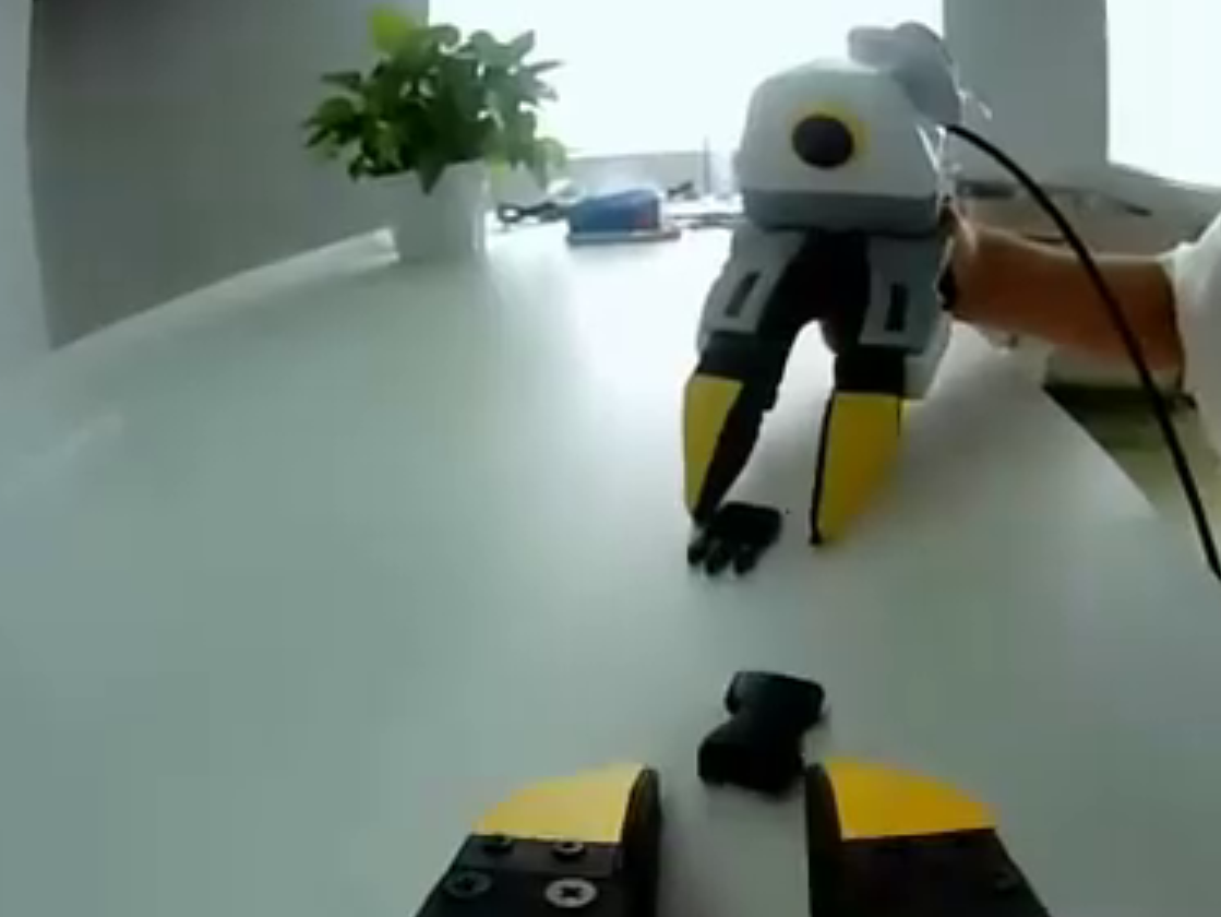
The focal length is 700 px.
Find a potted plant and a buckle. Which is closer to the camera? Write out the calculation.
Potted plant: pixel (437, 122), depth ≈ 80.8 cm
Buckle: pixel (734, 542), depth ≈ 21.3 cm
Depths: 21.3 < 80.8
Closer to the camera: buckle
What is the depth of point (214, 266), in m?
2.39
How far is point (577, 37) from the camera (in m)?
2.10
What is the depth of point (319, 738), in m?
0.14
